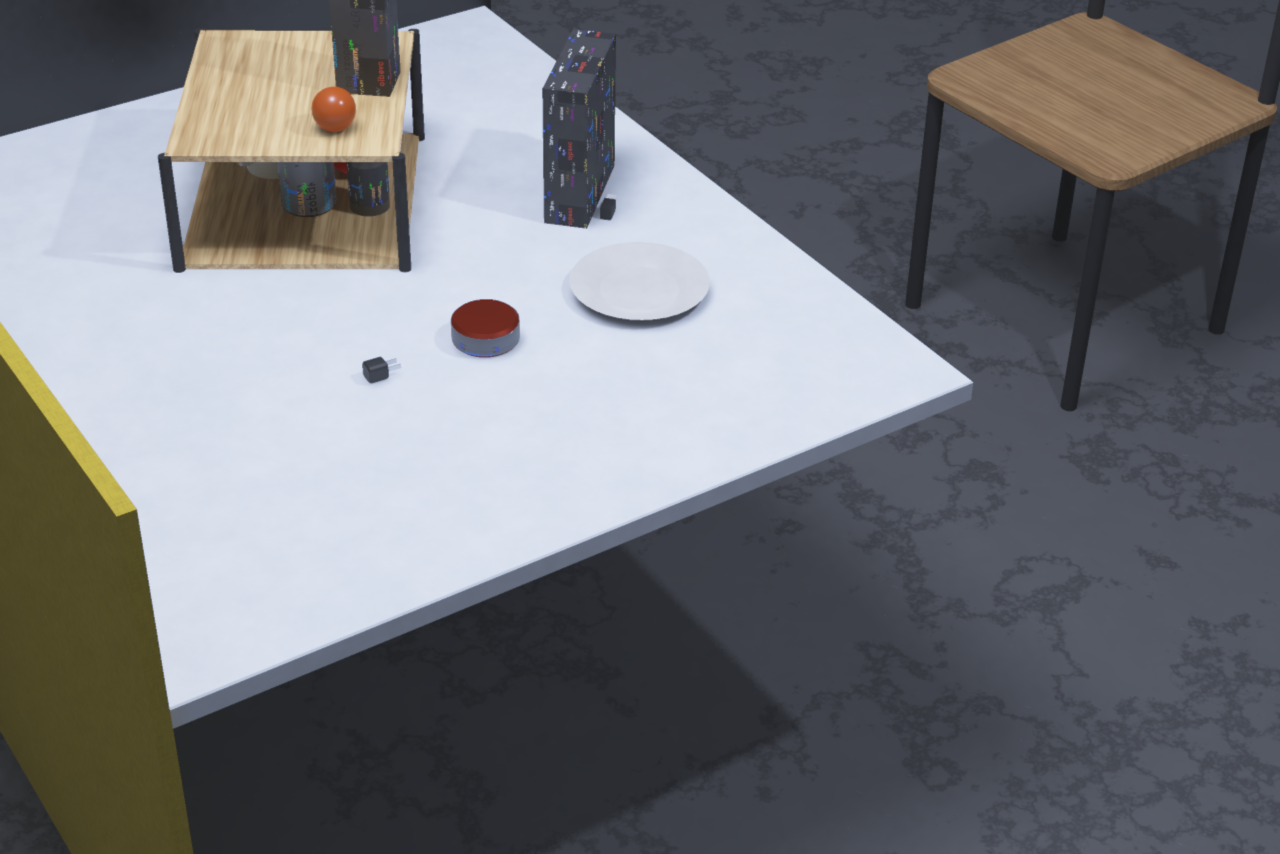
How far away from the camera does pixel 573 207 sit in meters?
2.85

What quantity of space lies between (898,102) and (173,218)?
2.11 meters

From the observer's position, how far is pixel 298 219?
2.86 meters

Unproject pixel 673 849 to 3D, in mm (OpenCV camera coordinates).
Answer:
(44, 558, 2835)

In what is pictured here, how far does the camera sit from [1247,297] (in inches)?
153.60

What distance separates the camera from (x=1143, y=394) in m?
3.66

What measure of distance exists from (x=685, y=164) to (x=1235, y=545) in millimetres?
1080

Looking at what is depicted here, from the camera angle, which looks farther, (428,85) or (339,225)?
(428,85)

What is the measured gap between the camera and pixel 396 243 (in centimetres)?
281.9

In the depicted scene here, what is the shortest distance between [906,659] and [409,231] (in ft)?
3.21

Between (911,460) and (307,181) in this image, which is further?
(911,460)

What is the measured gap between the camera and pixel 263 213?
113.08 inches

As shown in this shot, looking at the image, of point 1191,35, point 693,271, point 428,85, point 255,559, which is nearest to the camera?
point 255,559

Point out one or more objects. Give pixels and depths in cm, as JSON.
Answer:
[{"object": "box", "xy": [579, 128], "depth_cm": 278.0}, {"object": "plate", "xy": [639, 280], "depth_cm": 276.7}]

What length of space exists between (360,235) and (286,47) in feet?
0.96

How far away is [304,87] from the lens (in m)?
2.82

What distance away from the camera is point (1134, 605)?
3.23 m

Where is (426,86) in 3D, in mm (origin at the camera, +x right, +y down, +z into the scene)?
(-316, -504, 3178)
